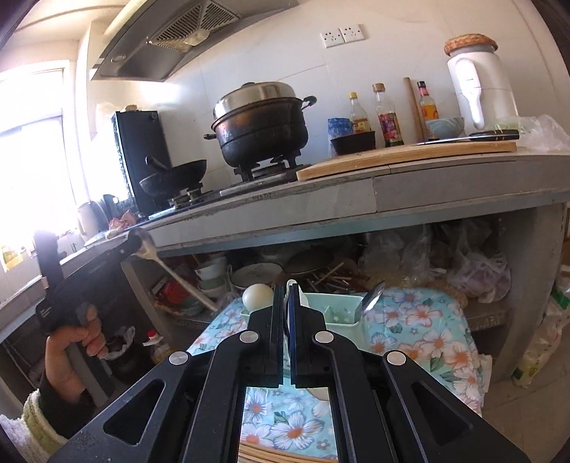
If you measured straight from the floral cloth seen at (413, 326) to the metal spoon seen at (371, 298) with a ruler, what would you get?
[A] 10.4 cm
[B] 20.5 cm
[B]
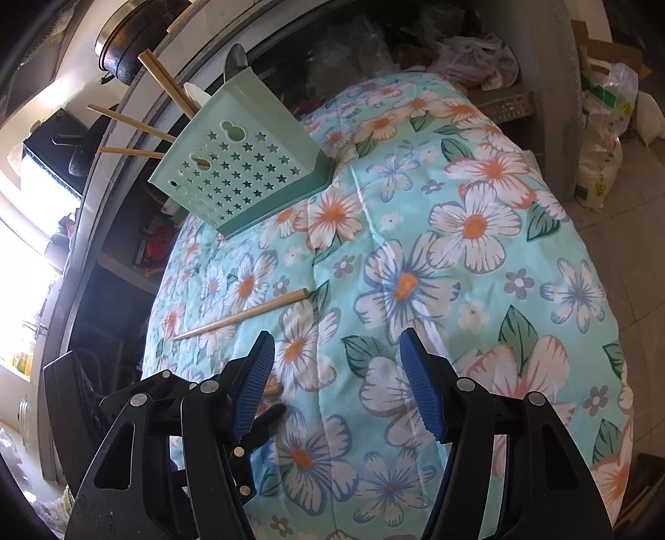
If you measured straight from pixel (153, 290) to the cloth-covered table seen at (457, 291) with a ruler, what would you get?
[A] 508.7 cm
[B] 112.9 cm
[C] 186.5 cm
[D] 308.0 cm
[B]
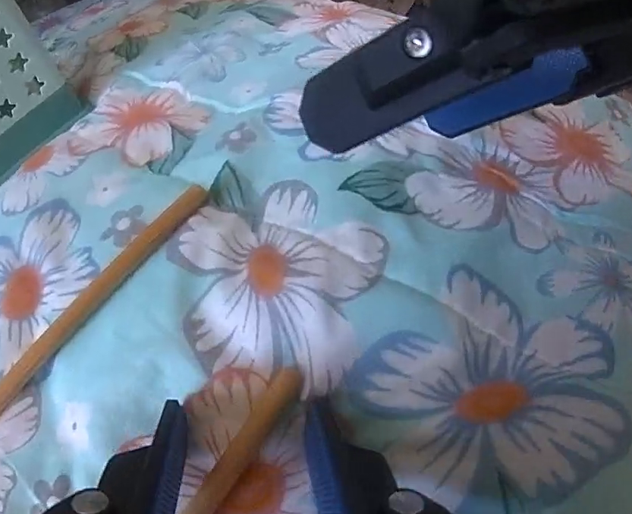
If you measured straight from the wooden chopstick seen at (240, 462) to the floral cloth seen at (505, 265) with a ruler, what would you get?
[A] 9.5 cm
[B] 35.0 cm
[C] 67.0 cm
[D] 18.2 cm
[A]
